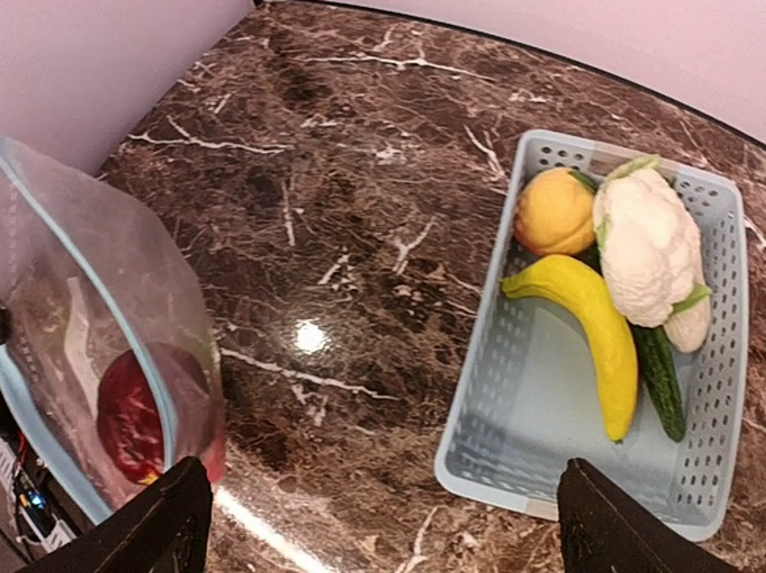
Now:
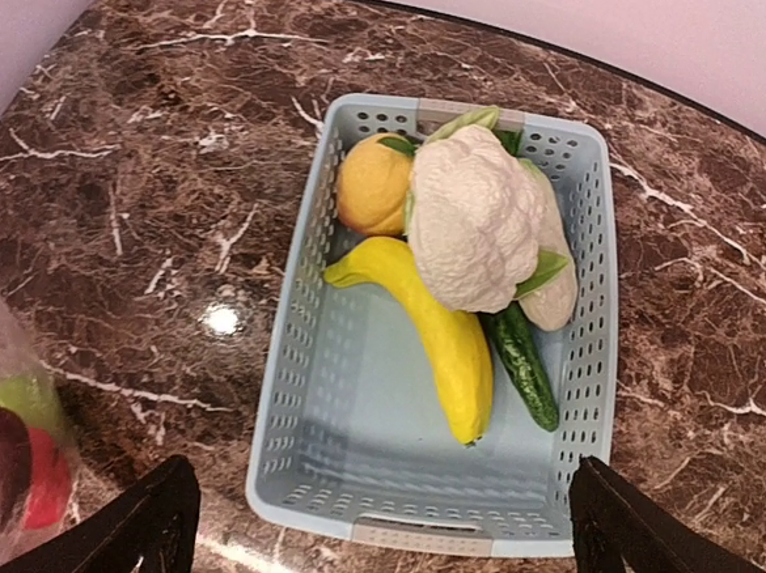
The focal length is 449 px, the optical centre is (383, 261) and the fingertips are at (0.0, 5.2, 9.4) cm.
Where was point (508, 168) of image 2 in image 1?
[680, 205]
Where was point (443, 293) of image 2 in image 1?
[627, 301]
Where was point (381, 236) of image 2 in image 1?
[559, 254]
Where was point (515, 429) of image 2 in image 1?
[647, 436]
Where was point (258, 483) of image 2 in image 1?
[445, 457]
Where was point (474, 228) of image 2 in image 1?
[657, 250]
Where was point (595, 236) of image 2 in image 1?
[728, 273]
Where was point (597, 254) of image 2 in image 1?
[731, 288]
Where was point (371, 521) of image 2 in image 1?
[537, 499]
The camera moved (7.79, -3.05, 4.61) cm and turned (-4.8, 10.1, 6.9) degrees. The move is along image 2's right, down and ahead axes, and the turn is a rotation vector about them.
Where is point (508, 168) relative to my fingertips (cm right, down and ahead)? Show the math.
Match in image 1: (680, 205)
Lens distortion: too large to triangulate
Depth: about 23.9 cm
Right of the camera: about 6.9 cm
Down from the camera: about -5.2 cm
From the fingertips = (right, down, depth) - fingertips = (6.9, -5.2, 23.9) - (0.0, 5.2, 9.4) = (6.9, -10.4, 14.5) cm
Would closing now pinch that exact spot? no
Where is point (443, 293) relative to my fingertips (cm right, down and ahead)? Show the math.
Match in image 1: (627, 301)
Lens distortion: too large to triangulate
Depth: about 24.0 cm
Right of the camera = (x - centre x) * depth / focal length = (443 - 383) * 24.0 / 449 = 3.2 cm
Down from the camera = (y - centre y) * depth / focal length = (293 - 261) * 24.0 / 449 = 1.7 cm
From the fingertips = (right, down, depth) - fingertips = (3.2, 1.7, 24.0) - (0.0, 5.2, 9.4) = (3.2, -3.5, 14.6) cm
Would closing now pinch that exact spot? no
